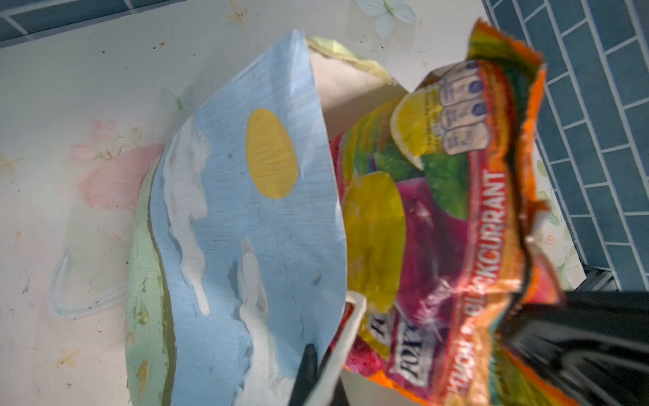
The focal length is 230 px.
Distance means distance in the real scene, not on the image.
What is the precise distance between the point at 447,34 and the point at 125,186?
56.4 cm

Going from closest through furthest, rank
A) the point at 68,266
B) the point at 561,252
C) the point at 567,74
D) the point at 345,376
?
the point at 345,376, the point at 68,266, the point at 567,74, the point at 561,252

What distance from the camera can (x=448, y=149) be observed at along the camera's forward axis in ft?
0.275

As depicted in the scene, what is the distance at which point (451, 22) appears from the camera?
41.5cm

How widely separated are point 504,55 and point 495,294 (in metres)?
0.079

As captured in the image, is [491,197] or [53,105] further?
[53,105]

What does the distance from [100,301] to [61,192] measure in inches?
5.15

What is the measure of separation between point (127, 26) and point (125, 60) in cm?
4.1

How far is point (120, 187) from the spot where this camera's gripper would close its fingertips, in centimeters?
32.0

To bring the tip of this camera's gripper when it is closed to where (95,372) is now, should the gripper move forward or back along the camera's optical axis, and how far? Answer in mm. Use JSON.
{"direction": "forward", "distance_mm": 176}

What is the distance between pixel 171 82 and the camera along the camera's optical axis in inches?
11.84

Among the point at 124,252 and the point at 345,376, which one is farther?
the point at 124,252

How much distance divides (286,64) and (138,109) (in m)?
0.310

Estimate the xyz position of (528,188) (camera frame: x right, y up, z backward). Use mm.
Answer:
(69, 9, -74)

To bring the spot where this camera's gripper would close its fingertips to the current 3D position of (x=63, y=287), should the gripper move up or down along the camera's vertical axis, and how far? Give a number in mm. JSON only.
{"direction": "down", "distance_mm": 26}

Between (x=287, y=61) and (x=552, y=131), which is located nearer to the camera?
(x=287, y=61)

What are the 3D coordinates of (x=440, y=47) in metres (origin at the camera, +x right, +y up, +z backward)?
(0.222, 0.286, -0.408)

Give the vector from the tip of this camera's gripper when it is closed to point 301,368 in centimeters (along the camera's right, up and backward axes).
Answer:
(-0.6, 0.3, 1.8)

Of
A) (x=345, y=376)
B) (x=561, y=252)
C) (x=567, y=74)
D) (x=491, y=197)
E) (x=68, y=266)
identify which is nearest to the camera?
(x=491, y=197)

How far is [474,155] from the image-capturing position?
0.079m

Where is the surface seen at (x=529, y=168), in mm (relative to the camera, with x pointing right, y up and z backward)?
(70, 15, -75)

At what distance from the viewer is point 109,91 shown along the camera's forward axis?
11.15 inches

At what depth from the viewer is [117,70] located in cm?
28.6

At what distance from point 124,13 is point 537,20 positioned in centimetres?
69.7

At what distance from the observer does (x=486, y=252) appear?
79mm

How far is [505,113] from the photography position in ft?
0.252

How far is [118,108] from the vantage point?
0.285 m
